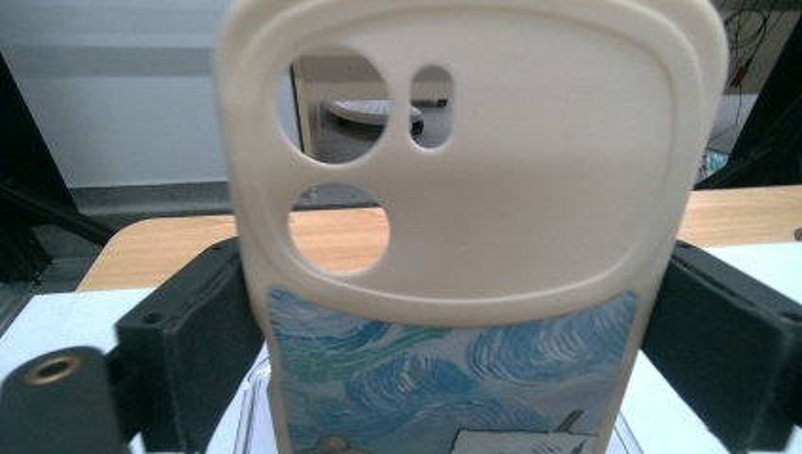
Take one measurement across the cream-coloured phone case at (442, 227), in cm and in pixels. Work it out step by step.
Real span ≈ 7.9 cm
Edges: (239, 227), (678, 227)
Span in pixels = 678 - 239 = 439 px
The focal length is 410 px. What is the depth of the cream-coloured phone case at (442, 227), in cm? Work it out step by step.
Distance = focal length × real span / span in pixels = 410 × 7.9 / 439 = 7.4 cm
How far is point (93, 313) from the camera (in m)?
0.220
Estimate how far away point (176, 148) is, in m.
1.218
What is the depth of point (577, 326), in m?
0.079
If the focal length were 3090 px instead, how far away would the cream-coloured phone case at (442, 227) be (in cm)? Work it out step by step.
Distance = focal length × real span / span in pixels = 3090 × 7.9 / 439 = 55.6 cm
